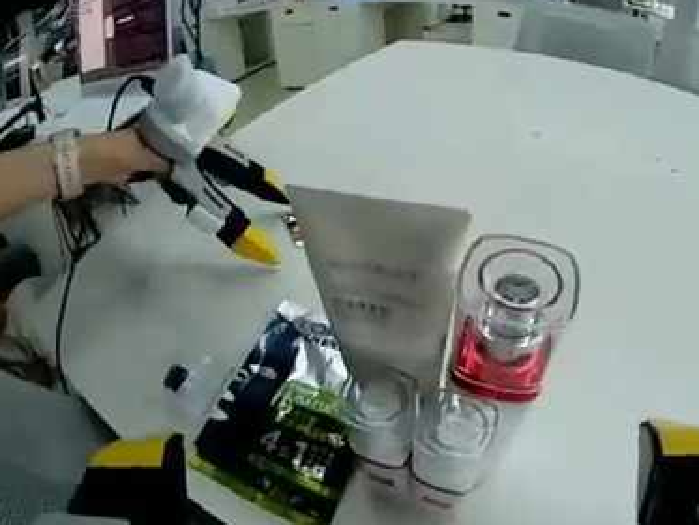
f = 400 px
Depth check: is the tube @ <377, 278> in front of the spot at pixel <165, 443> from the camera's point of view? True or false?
false

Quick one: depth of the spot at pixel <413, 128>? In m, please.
0.566 m

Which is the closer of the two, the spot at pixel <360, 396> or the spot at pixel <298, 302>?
the spot at pixel <360, 396>

